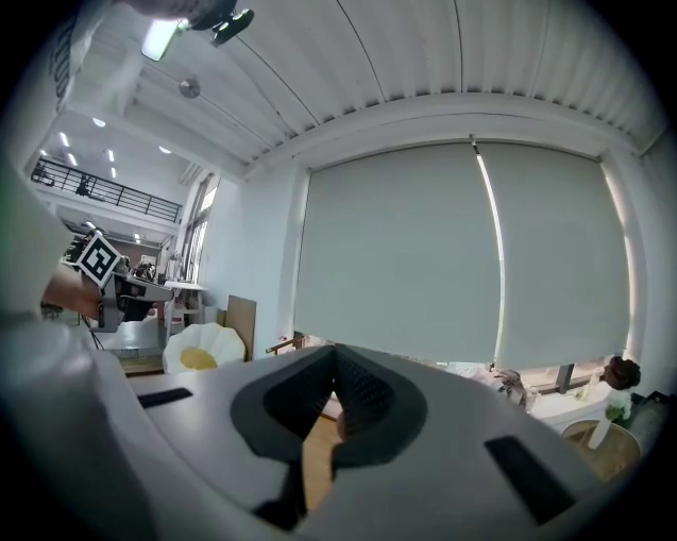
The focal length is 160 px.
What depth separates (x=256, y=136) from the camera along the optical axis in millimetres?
1509

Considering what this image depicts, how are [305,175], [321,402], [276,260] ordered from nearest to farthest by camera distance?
[321,402] < [276,260] < [305,175]

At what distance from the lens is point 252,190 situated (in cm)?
193.1

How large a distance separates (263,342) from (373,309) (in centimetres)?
114.2

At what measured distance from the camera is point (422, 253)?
1.10 meters

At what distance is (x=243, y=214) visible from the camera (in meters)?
1.94

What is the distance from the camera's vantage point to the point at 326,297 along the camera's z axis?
4.671 feet

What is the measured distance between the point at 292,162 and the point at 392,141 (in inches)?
44.09

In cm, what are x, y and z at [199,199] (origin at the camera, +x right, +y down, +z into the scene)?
(-449.8, -230.9, 396.0)

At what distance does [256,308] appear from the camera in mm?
1555

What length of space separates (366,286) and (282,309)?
32.41 inches

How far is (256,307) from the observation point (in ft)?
5.11

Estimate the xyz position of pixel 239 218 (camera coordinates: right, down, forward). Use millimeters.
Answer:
(-1378, -728, 1976)

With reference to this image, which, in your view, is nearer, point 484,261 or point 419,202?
point 484,261

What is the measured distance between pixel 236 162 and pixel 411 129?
2.32m

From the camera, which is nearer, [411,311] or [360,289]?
[411,311]

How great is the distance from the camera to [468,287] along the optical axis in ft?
3.05

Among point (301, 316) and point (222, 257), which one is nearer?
point (301, 316)

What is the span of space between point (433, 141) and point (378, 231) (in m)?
1.01

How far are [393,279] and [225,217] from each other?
104.30 inches

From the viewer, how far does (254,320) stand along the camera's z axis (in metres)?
1.54

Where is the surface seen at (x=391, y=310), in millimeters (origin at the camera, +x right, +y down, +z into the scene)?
(398, 303, 1153)

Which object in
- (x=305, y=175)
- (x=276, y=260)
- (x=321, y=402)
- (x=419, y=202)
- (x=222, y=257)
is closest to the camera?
(x=321, y=402)
